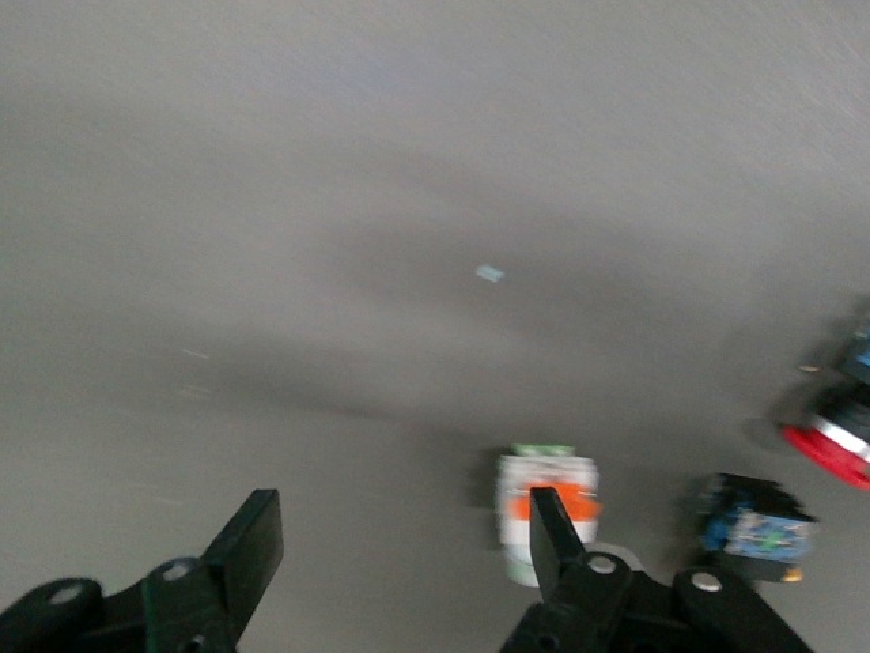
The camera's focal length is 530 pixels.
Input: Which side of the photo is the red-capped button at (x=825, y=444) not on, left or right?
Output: left
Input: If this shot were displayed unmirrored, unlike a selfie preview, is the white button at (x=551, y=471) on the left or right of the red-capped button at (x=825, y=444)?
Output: left
